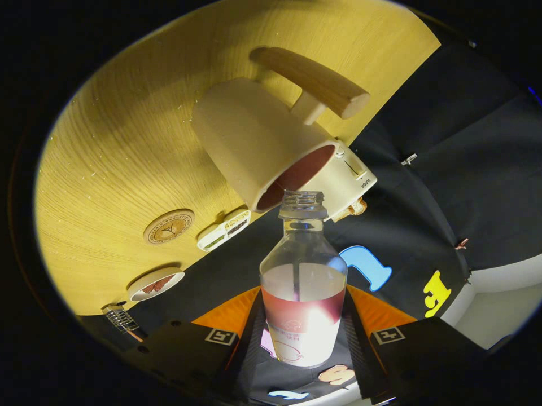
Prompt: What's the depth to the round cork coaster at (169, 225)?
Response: roughly 8 inches

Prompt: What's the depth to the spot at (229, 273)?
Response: roughly 25 inches

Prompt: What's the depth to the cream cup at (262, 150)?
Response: roughly 3 inches

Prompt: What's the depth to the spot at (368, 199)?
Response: roughly 31 inches

